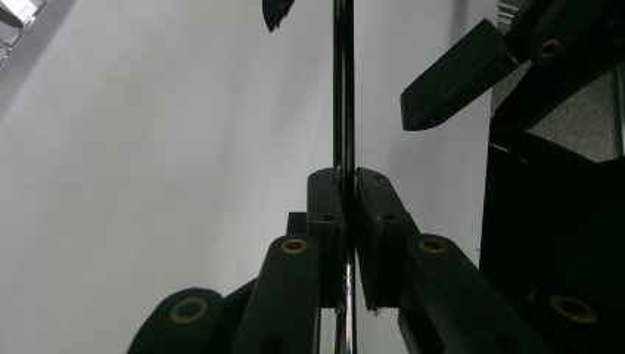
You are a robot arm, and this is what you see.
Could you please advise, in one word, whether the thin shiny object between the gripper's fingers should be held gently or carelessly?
Gently
From where this photo was taken, how far away is the thin black rod at pixel <342, 89>?
approximately 9.1 cm
What's the range from the camera to the spot at pixel <18, 282>?
approximately 16.5 cm
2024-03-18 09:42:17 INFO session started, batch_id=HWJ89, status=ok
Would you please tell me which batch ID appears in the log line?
The batch ID is HWJ89.
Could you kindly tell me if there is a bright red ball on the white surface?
No, there isn't.
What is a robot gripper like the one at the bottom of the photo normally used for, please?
Grasping and holding objects
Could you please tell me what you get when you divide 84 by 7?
It is 12.
